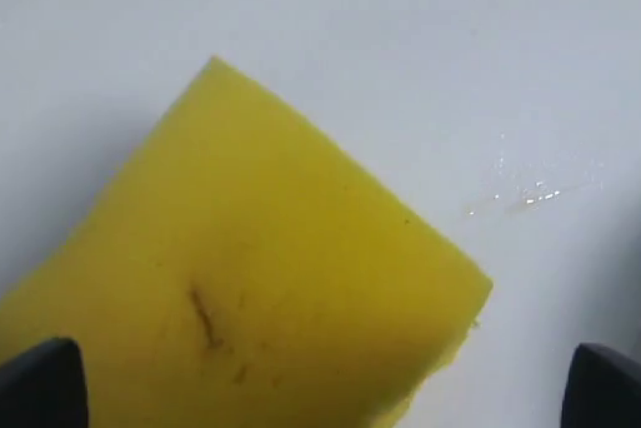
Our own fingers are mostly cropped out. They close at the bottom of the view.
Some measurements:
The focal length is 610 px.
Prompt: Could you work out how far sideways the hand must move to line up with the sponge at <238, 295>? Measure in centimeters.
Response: 2.0cm left, approximately.

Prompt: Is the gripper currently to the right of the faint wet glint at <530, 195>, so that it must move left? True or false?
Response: False

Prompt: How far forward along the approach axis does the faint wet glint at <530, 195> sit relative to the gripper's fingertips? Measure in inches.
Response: Close to 4.8in.

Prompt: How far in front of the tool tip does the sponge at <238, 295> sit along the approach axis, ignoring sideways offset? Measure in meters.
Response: Close to 0.031m.

